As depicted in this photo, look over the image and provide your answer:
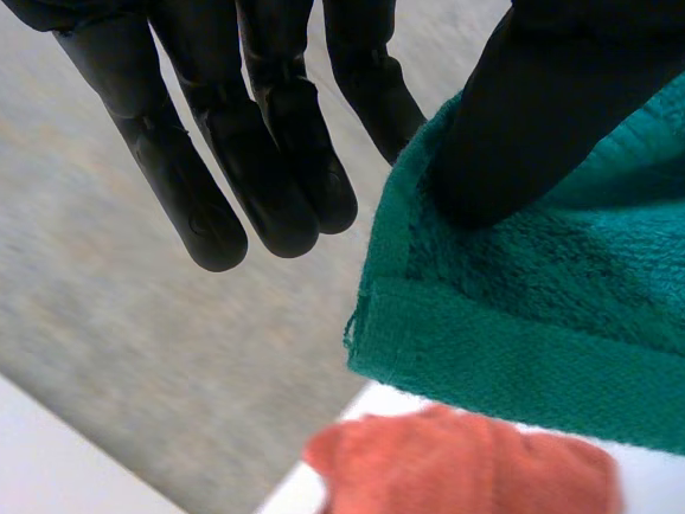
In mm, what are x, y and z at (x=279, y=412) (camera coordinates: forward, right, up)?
(657, -90, -222)

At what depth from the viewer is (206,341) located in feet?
2.057

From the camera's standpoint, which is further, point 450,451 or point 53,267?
point 53,267

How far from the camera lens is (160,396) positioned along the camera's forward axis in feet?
2.018

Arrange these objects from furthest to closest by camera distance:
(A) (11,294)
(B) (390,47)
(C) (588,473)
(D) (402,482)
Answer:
(B) (390,47) → (A) (11,294) → (D) (402,482) → (C) (588,473)

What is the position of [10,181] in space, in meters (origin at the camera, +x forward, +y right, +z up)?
(0.558, -0.402, 0.091)

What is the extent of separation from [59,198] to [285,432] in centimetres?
43.0

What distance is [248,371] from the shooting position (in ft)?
2.111

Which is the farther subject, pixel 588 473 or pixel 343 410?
pixel 343 410

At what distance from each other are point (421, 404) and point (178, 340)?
0.326 meters

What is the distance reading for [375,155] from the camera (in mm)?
676

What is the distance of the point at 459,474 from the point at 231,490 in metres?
0.411

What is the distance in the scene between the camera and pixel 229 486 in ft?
2.113

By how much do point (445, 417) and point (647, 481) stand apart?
0.608 ft

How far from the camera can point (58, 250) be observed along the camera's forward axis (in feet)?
1.888

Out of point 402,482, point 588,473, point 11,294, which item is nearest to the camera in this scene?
point 588,473

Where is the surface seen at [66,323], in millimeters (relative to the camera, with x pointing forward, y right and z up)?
(582, -348, -85)

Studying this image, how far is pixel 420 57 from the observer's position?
0.687 meters

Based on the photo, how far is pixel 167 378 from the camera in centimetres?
61.6

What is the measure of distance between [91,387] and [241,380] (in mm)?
189

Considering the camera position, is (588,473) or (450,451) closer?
(588,473)

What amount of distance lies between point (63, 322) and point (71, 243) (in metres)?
0.101

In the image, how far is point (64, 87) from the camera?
0.569 meters
